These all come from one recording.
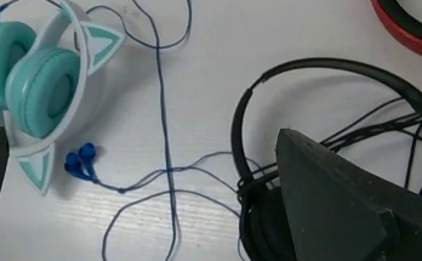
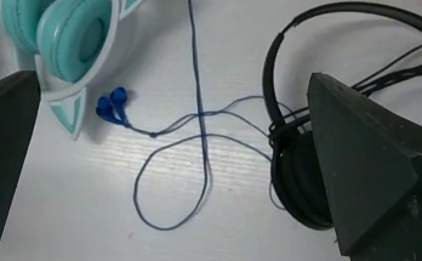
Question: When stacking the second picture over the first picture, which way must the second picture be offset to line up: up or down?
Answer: down

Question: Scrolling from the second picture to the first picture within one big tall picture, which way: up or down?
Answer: up

